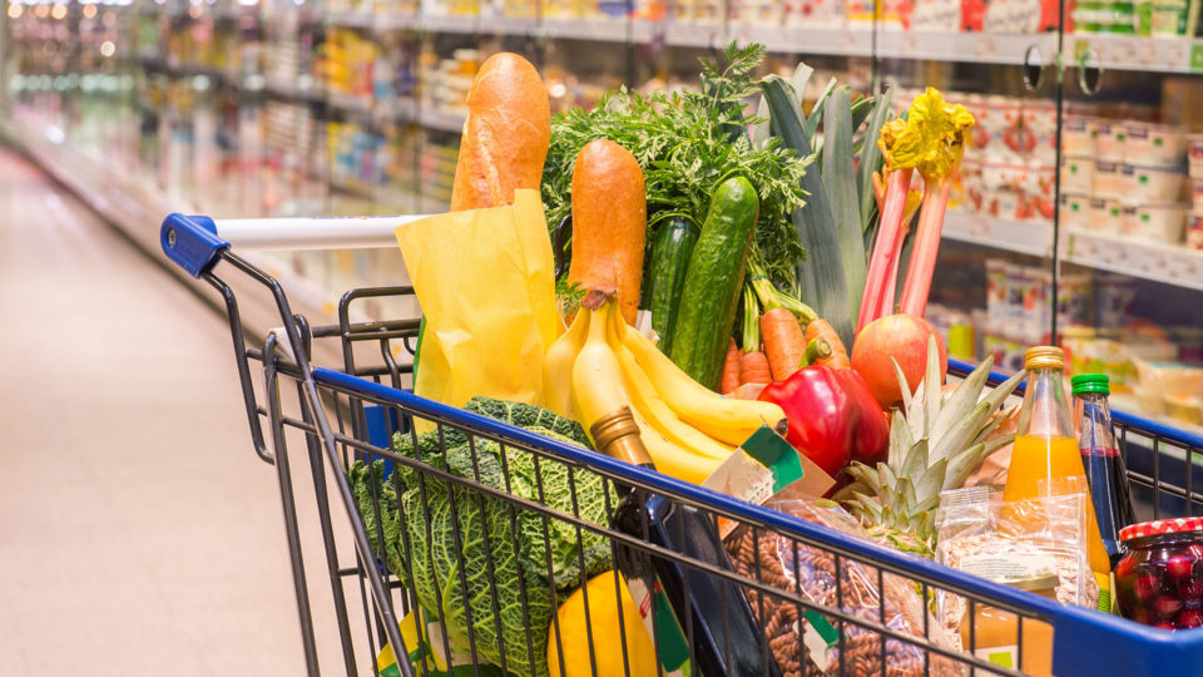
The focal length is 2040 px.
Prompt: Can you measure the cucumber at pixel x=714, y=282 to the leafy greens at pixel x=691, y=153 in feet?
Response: 0.6 feet

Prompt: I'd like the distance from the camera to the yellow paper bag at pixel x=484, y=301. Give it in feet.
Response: 6.6 feet

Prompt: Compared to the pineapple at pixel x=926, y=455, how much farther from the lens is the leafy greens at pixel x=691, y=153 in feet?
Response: 1.0 feet

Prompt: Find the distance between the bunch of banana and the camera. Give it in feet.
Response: 6.5 feet

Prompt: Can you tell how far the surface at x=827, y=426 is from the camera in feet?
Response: 6.3 feet

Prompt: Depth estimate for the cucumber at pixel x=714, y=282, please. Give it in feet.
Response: 6.8 feet

